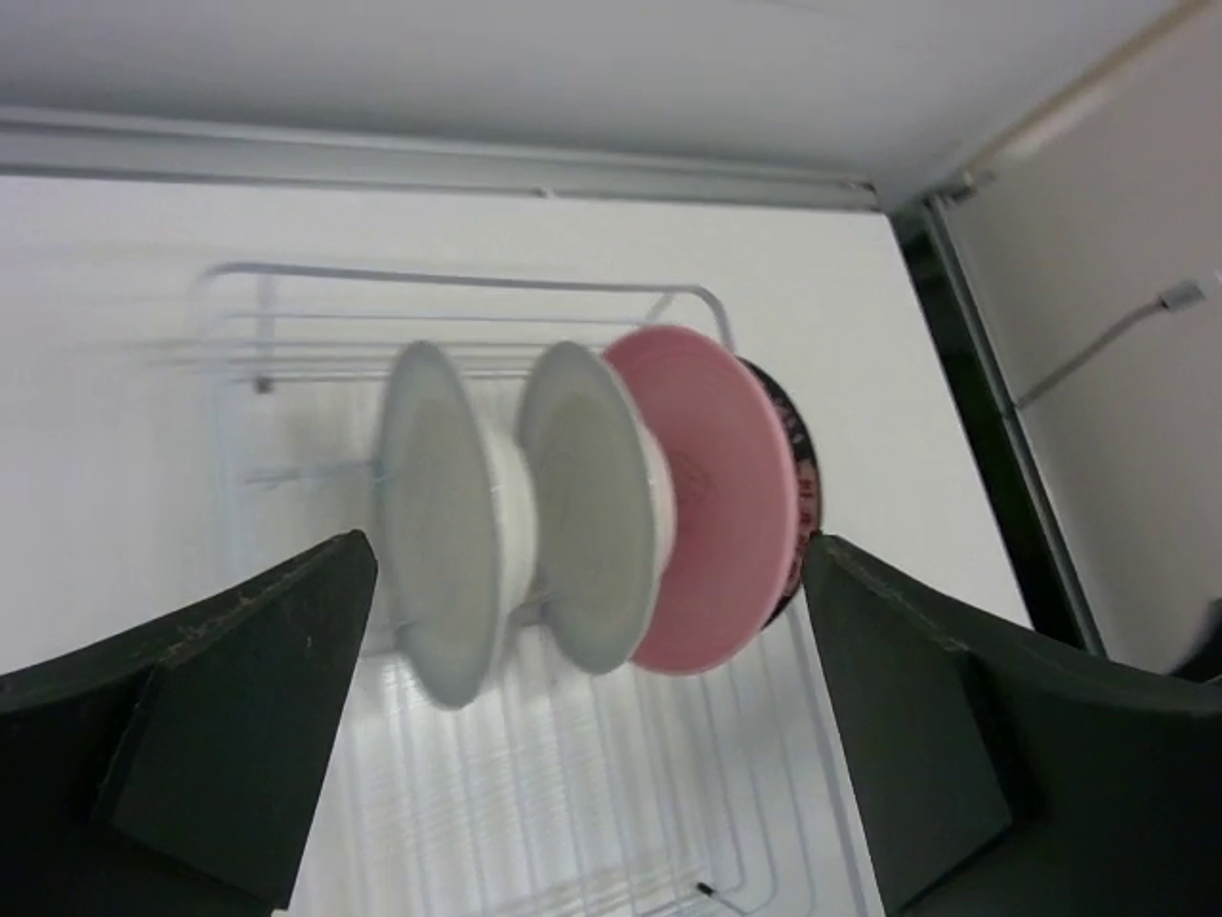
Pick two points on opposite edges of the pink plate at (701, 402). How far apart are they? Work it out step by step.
Real size: about 17.3 cm
Opposite edges: (693, 331), (722, 662)
Apparent size = sqrt((722 - 693)^2 + (662 - 331)^2) = 332 px
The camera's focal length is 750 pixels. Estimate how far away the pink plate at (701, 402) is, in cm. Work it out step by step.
Distance from the camera = focal length * real size / apparent size = 750 * 17.3 / 332 = 39.1 cm
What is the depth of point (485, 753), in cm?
44.9
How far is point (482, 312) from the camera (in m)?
0.527
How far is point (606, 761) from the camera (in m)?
0.483
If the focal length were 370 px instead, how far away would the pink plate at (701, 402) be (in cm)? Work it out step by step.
Distance from the camera = focal length * real size / apparent size = 370 * 17.3 / 332 = 19.3 cm
